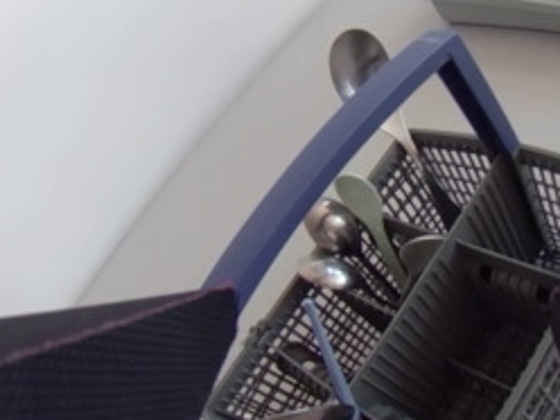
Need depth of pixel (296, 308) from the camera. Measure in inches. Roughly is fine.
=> About 12 in
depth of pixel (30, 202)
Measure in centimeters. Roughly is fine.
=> About 63 cm
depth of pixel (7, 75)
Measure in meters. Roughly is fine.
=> About 0.57 m
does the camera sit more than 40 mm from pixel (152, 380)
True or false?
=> True
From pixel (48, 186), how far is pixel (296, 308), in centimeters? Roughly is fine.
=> About 48 cm
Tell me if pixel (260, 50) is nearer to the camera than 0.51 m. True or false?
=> False
